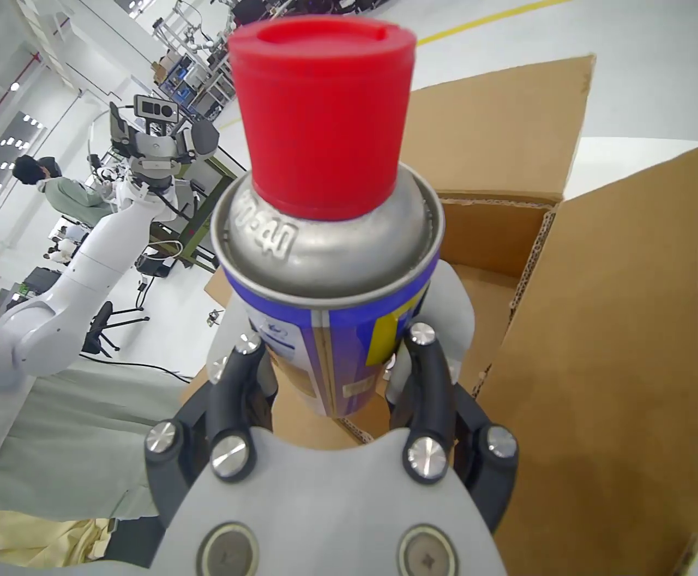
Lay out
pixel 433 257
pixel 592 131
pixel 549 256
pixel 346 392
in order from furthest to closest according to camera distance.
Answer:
pixel 592 131, pixel 549 256, pixel 346 392, pixel 433 257

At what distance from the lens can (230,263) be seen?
0.068 m

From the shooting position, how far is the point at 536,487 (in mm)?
113

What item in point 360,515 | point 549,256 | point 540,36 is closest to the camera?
point 360,515

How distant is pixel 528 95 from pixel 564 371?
8.71 inches

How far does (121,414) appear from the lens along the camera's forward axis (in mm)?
550

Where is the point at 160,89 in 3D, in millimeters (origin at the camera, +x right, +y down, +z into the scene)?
(-2959, -3158, 4199)

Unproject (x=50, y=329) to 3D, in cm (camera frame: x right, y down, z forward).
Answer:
(-45.9, 8.5, 39.3)

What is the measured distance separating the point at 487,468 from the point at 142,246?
586 millimetres

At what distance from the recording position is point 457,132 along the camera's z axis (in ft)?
0.805

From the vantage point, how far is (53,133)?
4.135m

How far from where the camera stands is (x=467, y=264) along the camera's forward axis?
357mm

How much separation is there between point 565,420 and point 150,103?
61.1cm

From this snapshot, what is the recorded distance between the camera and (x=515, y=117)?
20.9 cm

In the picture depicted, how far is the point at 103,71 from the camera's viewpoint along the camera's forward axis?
4.184m

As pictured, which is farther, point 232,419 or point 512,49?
point 512,49

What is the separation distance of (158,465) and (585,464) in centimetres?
16.1

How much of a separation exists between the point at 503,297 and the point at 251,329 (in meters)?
0.329

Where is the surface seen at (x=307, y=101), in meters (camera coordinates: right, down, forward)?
(-0.005, -0.030, 0.044)

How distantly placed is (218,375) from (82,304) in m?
0.529

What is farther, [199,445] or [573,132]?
[573,132]

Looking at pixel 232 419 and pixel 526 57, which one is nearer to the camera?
pixel 232 419

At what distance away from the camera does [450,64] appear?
1.723 metres
